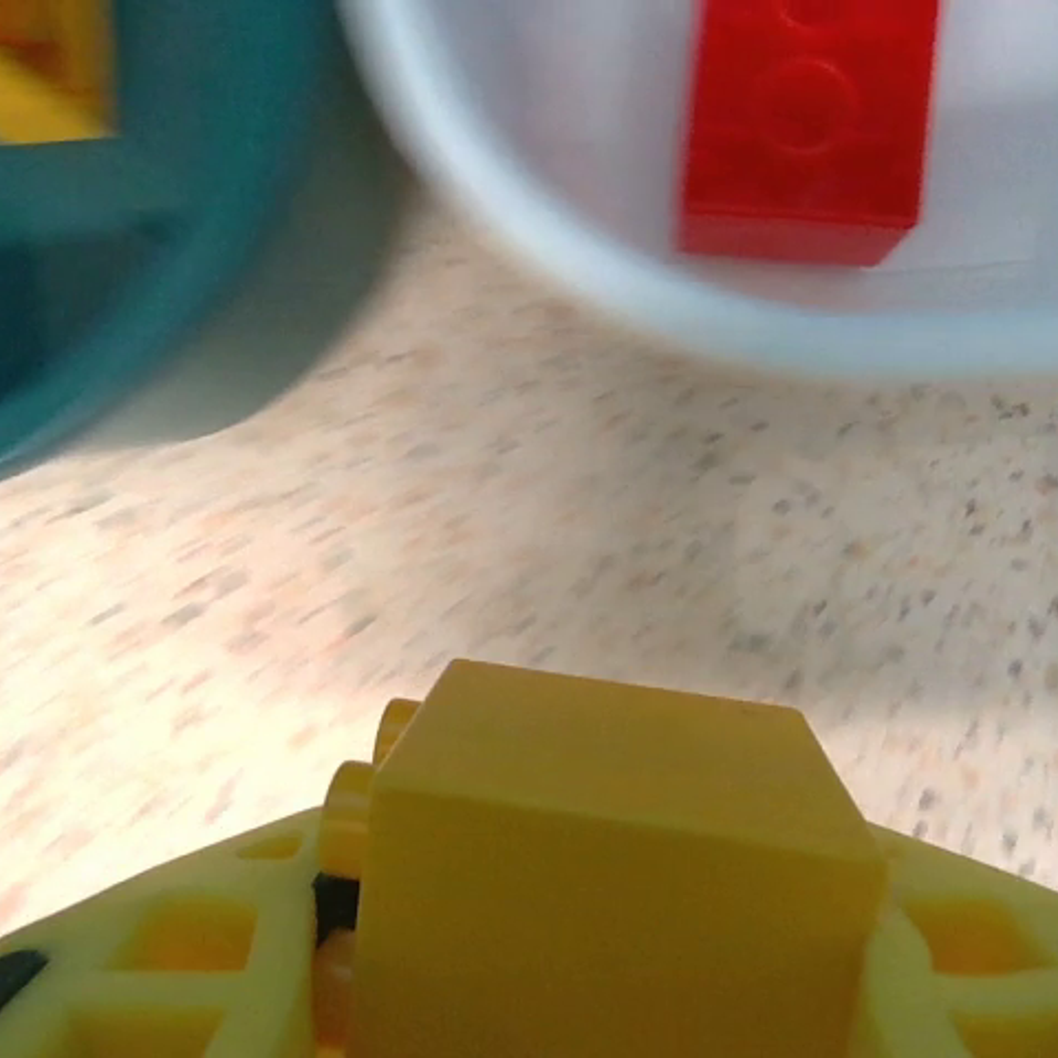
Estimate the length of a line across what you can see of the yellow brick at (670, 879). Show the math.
Actual span ≈ 3.7 cm
Edge pixels: (367, 857), (881, 895)
Span in the image = √((881 - 367)² + (895 - 857)²) = 515 px
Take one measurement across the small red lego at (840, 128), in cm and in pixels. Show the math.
Actual span ≈ 3.1 cm
Edge pixels: (690, 115), (927, 136)
Span in the image = √((927 - 690)² + (136 - 115)²) = 238 px
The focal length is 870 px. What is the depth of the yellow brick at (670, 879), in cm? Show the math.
Distance = focal length · actual span / span in the image = 870 · 3.7 / 515 = 6.3 cm
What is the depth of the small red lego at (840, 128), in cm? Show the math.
Distance = focal length · actual span / span in the image = 870 · 3.1 / 238 = 11.3 cm
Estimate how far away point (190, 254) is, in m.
0.08
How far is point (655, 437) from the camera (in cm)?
14.1
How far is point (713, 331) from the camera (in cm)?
7.5
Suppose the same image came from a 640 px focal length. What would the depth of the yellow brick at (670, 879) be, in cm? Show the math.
Distance = focal length · actual span / span in the image = 640 · 3.7 / 515 = 4.6 cm
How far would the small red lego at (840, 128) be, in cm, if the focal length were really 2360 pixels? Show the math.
Distance = focal length · actual span / span in the image = 2360 · 3.1 / 238 = 30.7 cm
